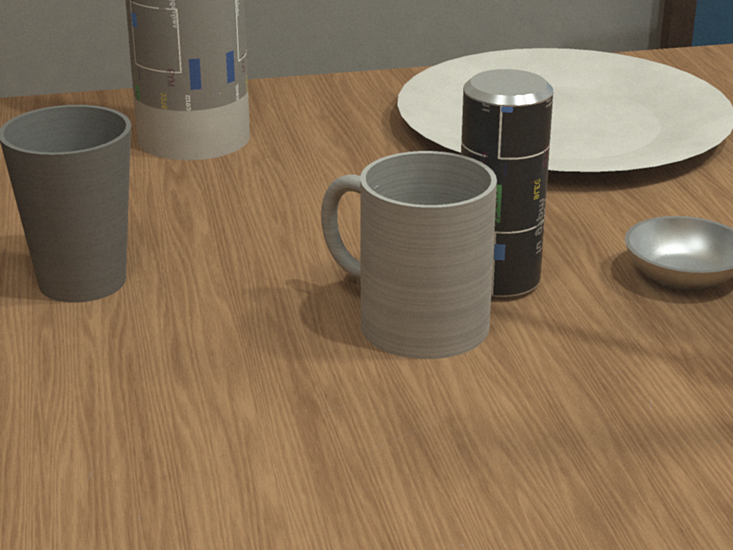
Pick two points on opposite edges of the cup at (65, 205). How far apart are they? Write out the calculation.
Real size ≈ 12.2 cm
Edge pixels: (65, 105), (65, 301)
Apparent size = 301 - 105 = 196 px
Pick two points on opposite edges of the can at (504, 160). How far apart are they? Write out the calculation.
Real size ≈ 14.0 cm
Edge pixels: (497, 299), (509, 69)
Apparent size = √((509 - 497)² + (299 - 69)²) = 230 px
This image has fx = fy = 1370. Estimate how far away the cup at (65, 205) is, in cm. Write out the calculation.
Distance = focal length · real size / apparent size = 1370 · 12.2 / 196 = 85.3 cm
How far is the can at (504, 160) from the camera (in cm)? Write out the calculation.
Distance = focal length · real size / apparent size = 1370 · 14.0 / 230 = 83.4 cm
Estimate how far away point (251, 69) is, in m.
3.370
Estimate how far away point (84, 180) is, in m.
0.798
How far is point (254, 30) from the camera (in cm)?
332.2
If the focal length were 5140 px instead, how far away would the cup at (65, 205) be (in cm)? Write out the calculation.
Distance = focal length · real size / apparent size = 5140 · 12.2 / 196 = 319.9 cm
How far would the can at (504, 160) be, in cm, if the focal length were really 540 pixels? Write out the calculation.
Distance = focal length · real size / apparent size = 540 · 14.0 / 230 = 32.9 cm
